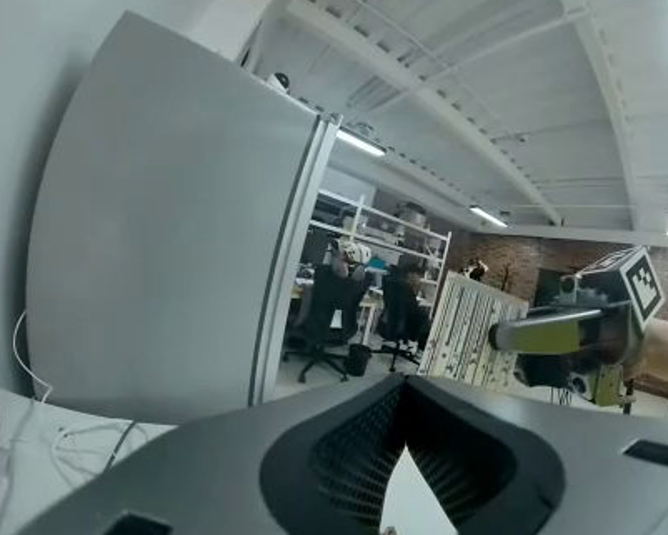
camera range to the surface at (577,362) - 157 mm
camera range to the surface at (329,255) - 2148 mm
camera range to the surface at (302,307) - 2222 mm
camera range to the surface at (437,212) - 4175 mm
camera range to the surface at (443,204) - 4158 mm
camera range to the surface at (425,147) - 3107 mm
